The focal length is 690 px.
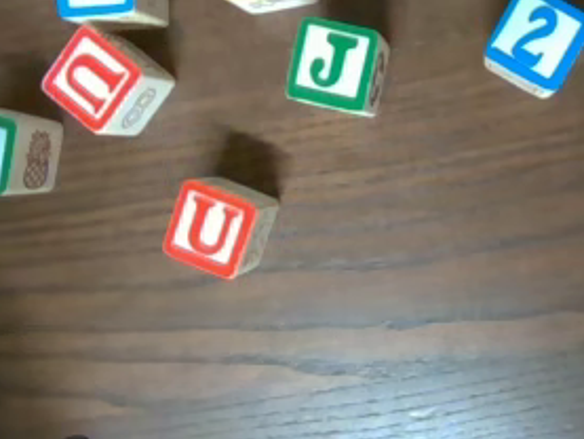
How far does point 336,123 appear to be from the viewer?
11.09 inches

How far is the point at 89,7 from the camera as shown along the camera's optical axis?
272 millimetres

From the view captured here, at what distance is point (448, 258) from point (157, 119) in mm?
135

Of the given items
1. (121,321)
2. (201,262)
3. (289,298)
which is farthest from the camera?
(121,321)

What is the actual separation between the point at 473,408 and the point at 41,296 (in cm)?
19.4

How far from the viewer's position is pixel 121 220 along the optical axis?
1.020 feet

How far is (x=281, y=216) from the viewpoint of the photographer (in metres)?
0.292

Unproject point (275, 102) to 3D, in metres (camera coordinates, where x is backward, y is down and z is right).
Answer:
(-0.288, -0.048, -0.006)

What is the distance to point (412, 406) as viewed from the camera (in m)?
0.284

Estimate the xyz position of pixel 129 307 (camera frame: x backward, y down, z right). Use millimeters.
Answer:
(-314, 38, -68)

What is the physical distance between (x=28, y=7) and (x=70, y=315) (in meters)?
0.132

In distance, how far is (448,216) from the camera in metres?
0.272

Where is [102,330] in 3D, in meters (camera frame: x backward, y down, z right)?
(-0.318, 0.048, -0.080)

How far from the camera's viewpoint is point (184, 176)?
0.989ft

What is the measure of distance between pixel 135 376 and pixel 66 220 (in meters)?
0.074

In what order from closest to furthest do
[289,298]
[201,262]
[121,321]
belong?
[201,262], [289,298], [121,321]

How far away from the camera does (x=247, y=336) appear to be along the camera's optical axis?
0.986ft

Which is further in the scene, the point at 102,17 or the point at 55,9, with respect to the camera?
the point at 55,9

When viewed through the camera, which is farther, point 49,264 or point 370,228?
point 49,264

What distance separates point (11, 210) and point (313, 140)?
0.450 feet

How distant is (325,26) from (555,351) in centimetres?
15.6

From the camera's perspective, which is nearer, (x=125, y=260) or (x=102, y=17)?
(x=102, y=17)

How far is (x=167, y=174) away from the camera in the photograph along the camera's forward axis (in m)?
0.303
